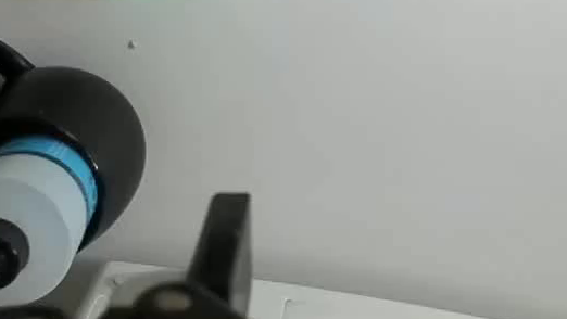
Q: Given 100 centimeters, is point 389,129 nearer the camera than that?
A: Yes.
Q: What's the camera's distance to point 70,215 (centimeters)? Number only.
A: 38.1
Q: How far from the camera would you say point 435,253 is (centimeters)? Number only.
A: 56.7
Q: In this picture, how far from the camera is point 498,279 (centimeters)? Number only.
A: 57.3
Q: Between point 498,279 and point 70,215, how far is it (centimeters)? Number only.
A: 32.5
